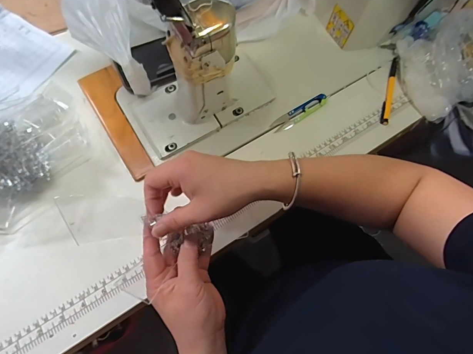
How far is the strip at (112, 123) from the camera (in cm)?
46.7
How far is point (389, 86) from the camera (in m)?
0.513
